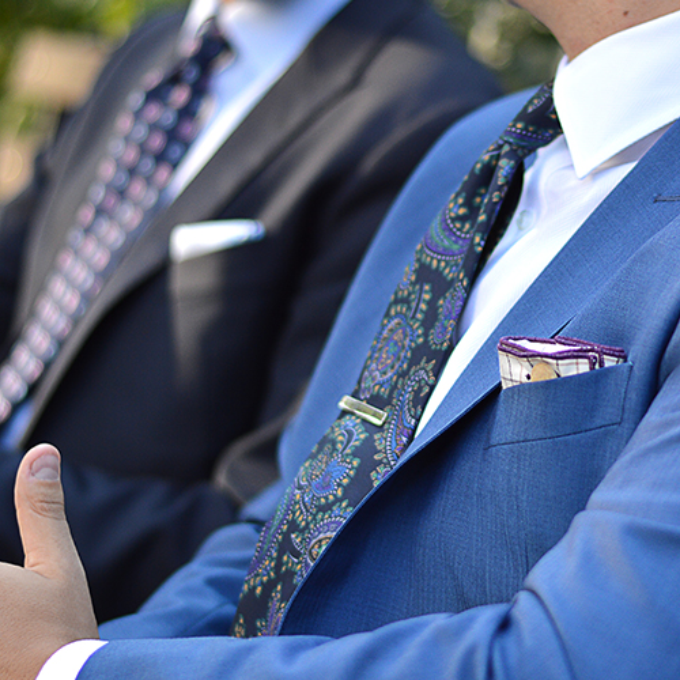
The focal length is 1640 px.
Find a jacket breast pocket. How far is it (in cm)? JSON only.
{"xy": [562, 405], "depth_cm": 119.5}
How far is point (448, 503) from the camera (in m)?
1.257
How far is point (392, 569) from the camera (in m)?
1.289
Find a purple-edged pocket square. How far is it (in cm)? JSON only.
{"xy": [551, 358], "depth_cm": 118.5}
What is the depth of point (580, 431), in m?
1.197
